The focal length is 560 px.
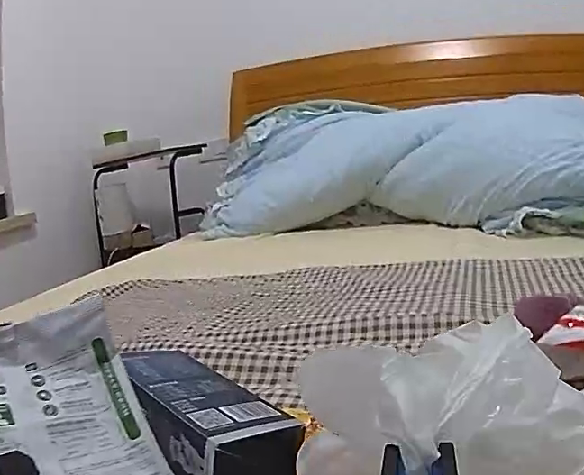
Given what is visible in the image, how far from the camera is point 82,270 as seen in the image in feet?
6.805

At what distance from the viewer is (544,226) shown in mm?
1040

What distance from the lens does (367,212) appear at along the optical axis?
1.554 metres

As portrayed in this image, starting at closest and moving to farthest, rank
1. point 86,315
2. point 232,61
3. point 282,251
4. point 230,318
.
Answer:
point 86,315 < point 230,318 < point 282,251 < point 232,61

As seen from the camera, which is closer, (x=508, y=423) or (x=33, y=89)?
(x=508, y=423)

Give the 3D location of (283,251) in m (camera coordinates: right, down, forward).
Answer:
(-0.019, 0.030, 1.261)

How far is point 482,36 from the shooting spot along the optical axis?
186.6cm

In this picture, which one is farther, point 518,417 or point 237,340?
point 237,340

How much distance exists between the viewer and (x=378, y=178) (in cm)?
146.0

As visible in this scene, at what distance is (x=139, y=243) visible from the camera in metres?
2.127

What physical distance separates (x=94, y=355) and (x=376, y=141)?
129.6 cm

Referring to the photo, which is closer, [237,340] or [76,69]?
[237,340]

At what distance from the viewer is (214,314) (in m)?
0.746

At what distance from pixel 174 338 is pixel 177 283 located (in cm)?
38.8

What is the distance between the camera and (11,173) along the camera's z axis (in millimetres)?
1820

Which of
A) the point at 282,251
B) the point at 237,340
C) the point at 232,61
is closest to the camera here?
the point at 237,340

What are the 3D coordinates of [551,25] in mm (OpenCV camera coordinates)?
(902, -819, 1792)

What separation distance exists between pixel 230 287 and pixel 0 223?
4.123 feet

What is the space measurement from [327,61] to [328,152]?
2.120ft

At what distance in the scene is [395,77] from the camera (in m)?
1.963

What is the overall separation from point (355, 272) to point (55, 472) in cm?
68.9

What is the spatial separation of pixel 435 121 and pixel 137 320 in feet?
3.068

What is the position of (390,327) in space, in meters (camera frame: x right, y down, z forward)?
(0.100, 0.091, 0.553)
